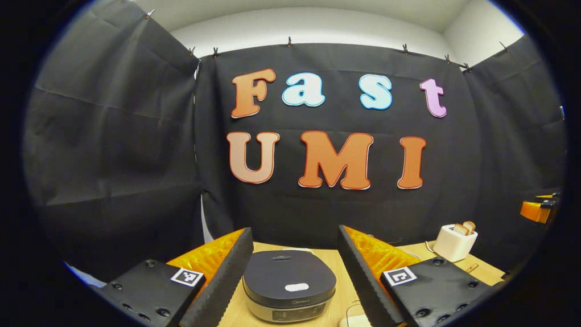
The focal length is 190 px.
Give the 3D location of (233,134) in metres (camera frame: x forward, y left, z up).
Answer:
(1.001, 0.329, 0.189)

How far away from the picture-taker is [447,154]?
74.6 centimetres

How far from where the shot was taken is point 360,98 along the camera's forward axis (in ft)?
2.809

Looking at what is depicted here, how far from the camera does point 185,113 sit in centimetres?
95.6

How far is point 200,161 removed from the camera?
105.7 cm

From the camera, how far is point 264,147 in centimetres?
96.2

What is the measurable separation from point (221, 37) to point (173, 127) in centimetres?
87.0

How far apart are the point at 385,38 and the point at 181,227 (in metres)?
1.913

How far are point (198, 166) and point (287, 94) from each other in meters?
0.745

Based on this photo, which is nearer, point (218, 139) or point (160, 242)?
point (160, 242)

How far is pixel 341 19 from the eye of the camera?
0.889 meters

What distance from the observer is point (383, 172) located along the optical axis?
2.739 feet

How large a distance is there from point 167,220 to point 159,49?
104.5cm

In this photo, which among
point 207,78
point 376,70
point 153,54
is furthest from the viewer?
point 207,78

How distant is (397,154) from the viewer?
0.817 m

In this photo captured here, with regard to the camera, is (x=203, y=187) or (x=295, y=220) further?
(x=203, y=187)

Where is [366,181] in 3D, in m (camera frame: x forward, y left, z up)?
(0.852, -0.377, -0.106)

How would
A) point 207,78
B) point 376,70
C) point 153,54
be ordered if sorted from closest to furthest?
point 153,54, point 376,70, point 207,78

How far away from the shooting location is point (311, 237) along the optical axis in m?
0.924

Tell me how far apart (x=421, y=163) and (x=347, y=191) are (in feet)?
1.448

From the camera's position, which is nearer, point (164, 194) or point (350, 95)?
point (164, 194)

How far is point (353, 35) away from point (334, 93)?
0.591 meters

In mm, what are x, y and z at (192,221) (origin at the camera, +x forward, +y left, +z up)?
(949, 599, -415)
